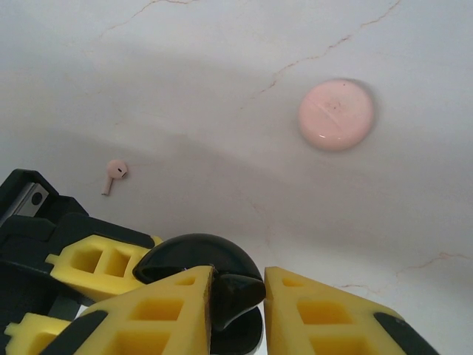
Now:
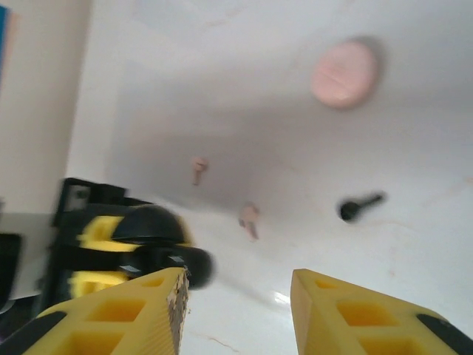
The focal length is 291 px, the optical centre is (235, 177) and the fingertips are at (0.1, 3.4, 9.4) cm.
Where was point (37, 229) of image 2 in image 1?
out of view
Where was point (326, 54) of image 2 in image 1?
[322, 86]
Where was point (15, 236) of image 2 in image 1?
out of view
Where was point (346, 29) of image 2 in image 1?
[338, 68]
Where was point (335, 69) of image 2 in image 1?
[333, 105]
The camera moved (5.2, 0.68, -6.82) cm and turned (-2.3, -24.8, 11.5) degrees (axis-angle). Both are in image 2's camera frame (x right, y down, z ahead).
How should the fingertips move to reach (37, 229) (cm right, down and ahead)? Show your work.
In image 1: out of view, so can't triangulate
Depth ≈ 18.1 cm
Right of the camera = (x - centre x) * depth / focal length = (37 - 235) * 18.1 / 291 = -12.3 cm
Down from the camera = (y - centre y) * depth / focal length = (229 - 177) * 18.1 / 291 = 3.2 cm
From the fingertips = (right, down, depth) - fingertips = (-12.3, 3.2, 18.1) - (0.1, 3.4, 9.4) = (-12.4, -0.2, 8.7) cm
Between the fingers? no
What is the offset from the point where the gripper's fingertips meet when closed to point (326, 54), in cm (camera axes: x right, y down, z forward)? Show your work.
In image 1: (322, 86)
Lens distortion: small
Without the rotation = (322, 86) rotated by (2.3, 24.8, -11.5) degrees = (464, 12)
Shift in x = 464 - 326 = 138 px
Pixels from centre = 464 - 235 = 229 px
Depth = (focal length * move right - pixels from centre * move ahead) / shift = (291 * 5.2 - 229 * (-6.82)) / 138 = (1513.2 - (-1561.78)) / 138 = 3074.98 / 138 = 22.3 cm
Right of the camera = (x - centre x) * depth / focal length = (326 - 235) * 22.3 / 291 = 7.0 cm
Down from the camera = (y - centre y) * depth / focal length = (54 - 177) * 22.3 / 291 = -9.4 cm
From the fingertips = (right, down, depth) - fingertips = (7.0, -9.4, 22.3) - (0.1, 3.4, 9.4) = (6.9, -12.8, 12.9) cm
Between the fingers? no
